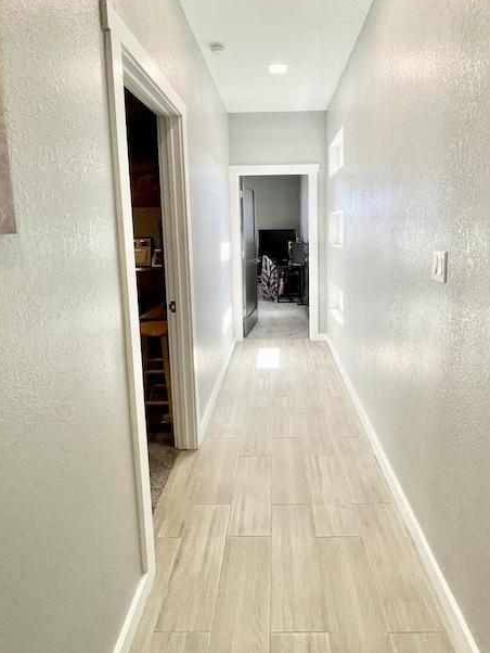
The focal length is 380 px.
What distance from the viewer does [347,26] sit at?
2.24 meters

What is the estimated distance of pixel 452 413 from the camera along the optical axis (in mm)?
1297

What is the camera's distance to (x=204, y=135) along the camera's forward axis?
2.82m

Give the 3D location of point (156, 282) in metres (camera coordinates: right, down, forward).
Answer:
(-0.76, -0.41, 3.35)

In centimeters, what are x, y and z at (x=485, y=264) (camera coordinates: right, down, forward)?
(70, -18, 103)

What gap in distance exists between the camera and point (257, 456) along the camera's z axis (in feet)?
8.07

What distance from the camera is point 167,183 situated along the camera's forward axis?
2.15m

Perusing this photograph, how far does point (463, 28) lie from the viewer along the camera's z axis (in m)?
1.04

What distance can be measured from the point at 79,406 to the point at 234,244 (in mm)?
3626

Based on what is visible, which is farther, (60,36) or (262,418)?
(262,418)

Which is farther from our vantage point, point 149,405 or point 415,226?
point 149,405

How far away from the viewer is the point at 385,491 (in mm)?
2057

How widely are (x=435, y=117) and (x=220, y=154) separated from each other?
2.71m

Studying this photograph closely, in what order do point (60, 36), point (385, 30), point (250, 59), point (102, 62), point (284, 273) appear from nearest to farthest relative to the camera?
point (60, 36) → point (102, 62) → point (385, 30) → point (250, 59) → point (284, 273)

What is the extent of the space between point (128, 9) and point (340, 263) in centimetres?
263

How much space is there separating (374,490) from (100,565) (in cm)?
139

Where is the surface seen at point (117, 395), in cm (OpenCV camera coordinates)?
(-41, 21, 132)

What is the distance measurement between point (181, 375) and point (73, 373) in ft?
4.62

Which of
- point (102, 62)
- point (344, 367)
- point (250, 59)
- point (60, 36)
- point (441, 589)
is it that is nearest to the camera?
point (60, 36)

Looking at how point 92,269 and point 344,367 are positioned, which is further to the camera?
point 344,367

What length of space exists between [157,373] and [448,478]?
197 cm

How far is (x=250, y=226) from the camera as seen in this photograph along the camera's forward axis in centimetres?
512

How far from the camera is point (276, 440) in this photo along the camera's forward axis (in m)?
2.60
